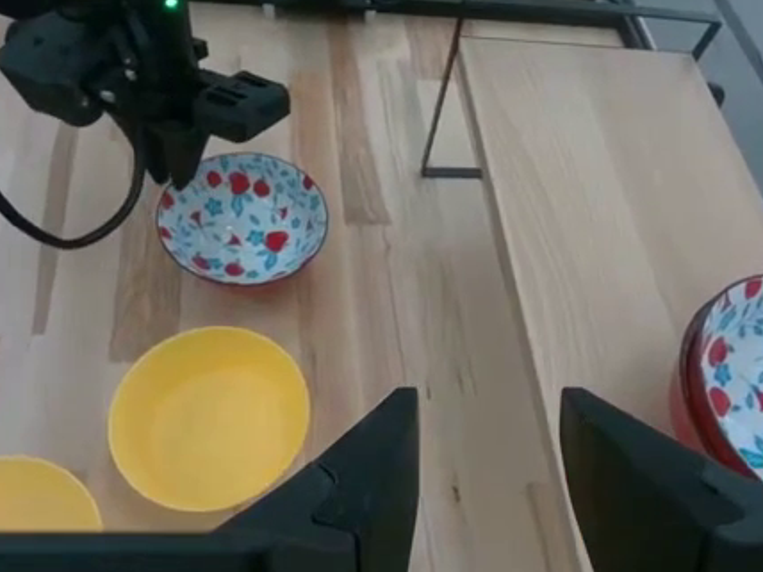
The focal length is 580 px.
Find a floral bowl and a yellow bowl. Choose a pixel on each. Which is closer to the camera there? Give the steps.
Floral bowl: at (243, 216), depth ~ 46.7 cm
Yellow bowl: at (207, 417), depth ~ 39.8 cm
Compare the depths: 39.8 < 46.7
Answer: yellow bowl
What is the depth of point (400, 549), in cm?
8.0
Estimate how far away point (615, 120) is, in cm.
40.7
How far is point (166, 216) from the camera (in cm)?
41.4
